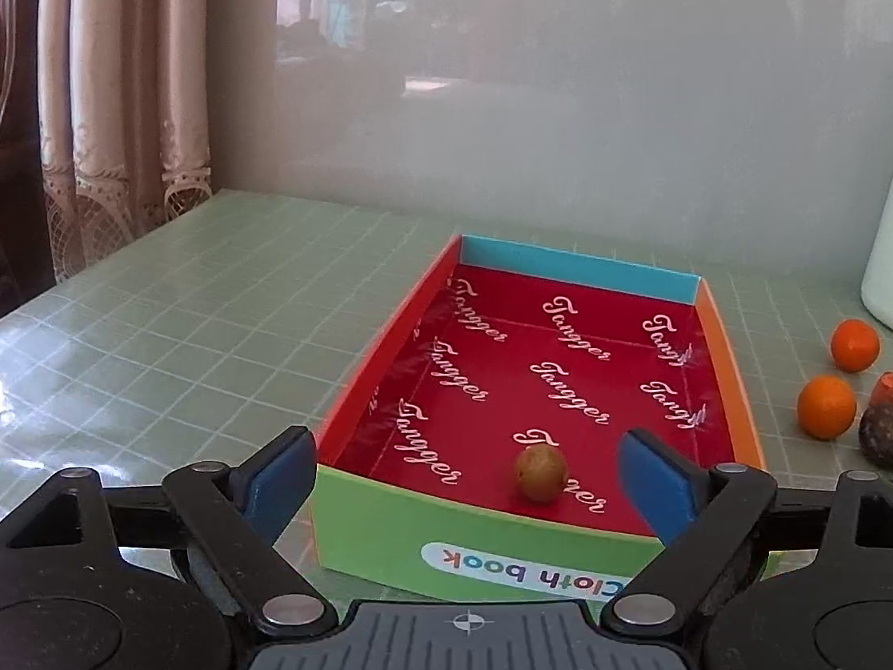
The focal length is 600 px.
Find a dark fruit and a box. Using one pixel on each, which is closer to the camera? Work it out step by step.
Dark fruit: pixel (538, 467), depth ≈ 24.7 cm
Box: pixel (516, 345), depth ≈ 38.5 cm
Compare the depths: 24.7 < 38.5
Closer to the camera: dark fruit
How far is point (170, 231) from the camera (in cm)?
51.4
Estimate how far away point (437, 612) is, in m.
0.061
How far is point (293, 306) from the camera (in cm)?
40.8
